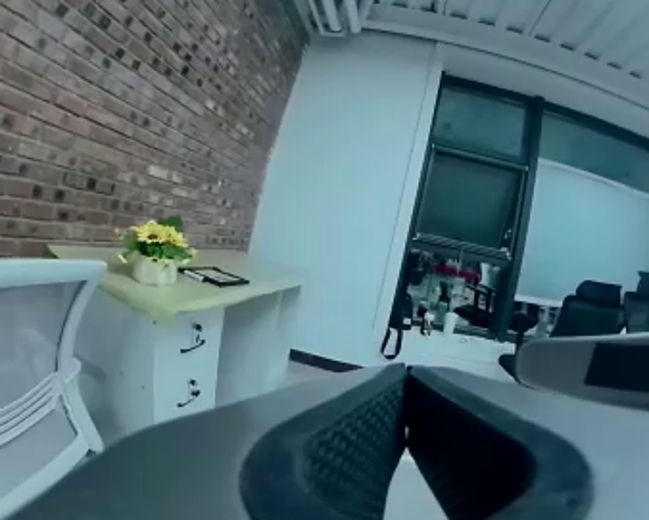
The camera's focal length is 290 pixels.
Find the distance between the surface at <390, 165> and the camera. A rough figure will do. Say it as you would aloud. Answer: One hundred ninety-nine centimetres.
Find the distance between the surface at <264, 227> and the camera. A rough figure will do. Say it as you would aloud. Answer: Two hundred twenty-three centimetres.
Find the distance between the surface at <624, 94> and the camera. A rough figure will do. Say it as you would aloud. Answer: One hundred thirty-seven centimetres.
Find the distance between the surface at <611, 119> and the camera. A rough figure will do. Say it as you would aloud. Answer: One hundred sixty-nine centimetres.
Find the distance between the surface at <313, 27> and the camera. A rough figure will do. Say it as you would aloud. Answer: Two hundred six centimetres.
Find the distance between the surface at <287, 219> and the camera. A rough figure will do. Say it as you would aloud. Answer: Two hundred eighteen centimetres.
